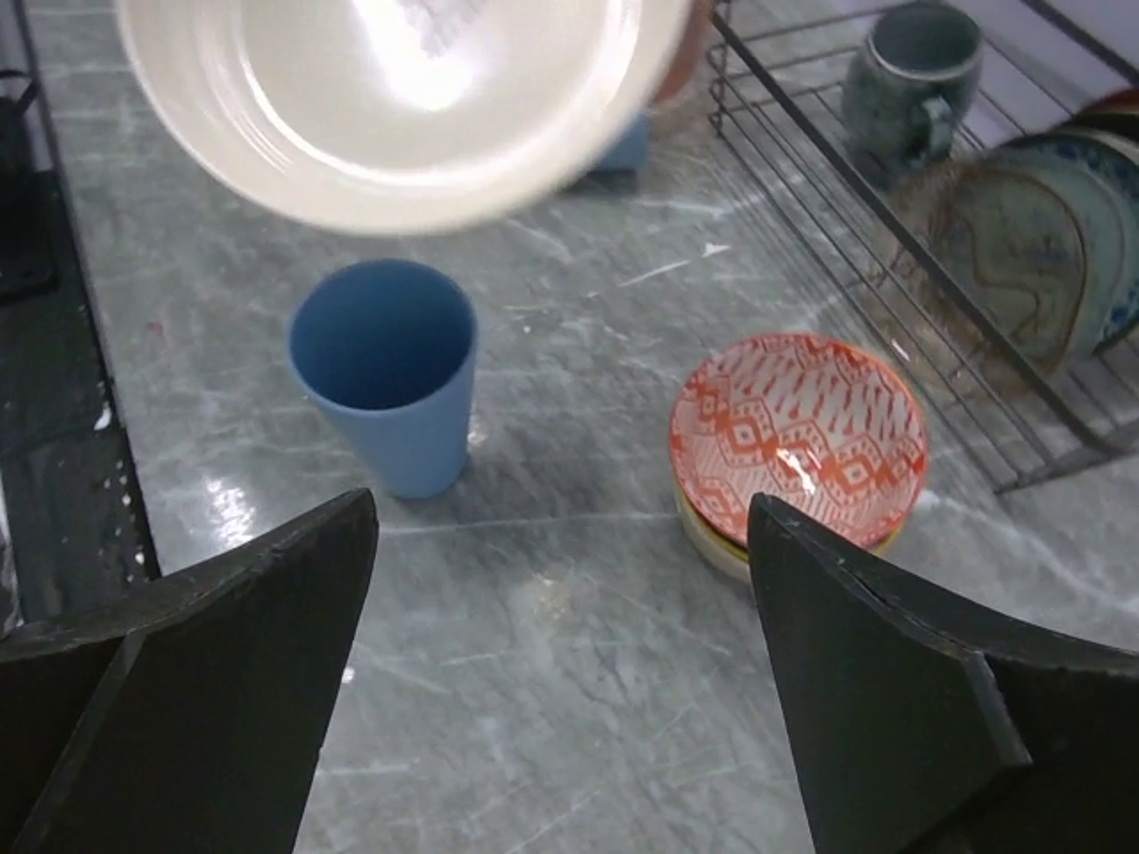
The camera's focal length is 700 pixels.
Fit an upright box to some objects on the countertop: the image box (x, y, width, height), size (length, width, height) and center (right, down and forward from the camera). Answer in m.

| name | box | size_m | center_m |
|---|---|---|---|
| blue plastic cup | [288, 260, 189, 240] | [0.085, 0.083, 0.129] | [-0.088, -0.014, 0.377] |

